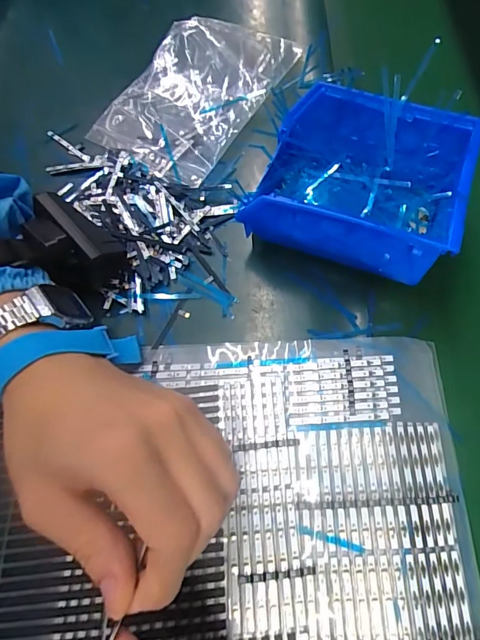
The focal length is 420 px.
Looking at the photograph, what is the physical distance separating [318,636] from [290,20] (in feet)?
1.70

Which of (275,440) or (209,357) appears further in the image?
(209,357)

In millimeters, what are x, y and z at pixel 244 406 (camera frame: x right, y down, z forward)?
(4, 52, 272)

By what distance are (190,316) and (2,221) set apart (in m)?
0.13

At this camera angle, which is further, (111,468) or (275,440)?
(275,440)

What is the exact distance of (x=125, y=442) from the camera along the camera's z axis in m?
0.19

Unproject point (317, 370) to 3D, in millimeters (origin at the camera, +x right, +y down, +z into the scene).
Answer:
(51, 31, 273)

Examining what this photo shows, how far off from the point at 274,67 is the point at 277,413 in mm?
312

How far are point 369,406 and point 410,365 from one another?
0.04m

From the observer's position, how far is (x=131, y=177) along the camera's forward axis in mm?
346

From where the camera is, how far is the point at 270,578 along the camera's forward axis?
0.24m

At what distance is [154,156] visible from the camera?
0.35 m

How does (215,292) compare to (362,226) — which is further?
(215,292)

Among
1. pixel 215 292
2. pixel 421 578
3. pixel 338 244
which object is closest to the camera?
pixel 421 578

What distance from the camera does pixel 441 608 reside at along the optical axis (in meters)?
0.22

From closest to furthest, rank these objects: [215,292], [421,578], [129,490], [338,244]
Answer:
[129,490], [421,578], [338,244], [215,292]

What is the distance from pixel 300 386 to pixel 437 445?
8.9cm

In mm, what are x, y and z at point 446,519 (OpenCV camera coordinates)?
(115, 109, 239)

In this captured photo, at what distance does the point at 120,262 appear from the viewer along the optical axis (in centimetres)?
31.5

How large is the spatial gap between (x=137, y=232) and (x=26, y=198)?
0.256 ft

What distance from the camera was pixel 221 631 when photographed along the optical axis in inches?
9.34

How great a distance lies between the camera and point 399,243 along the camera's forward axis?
0.766 ft

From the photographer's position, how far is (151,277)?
1.019ft
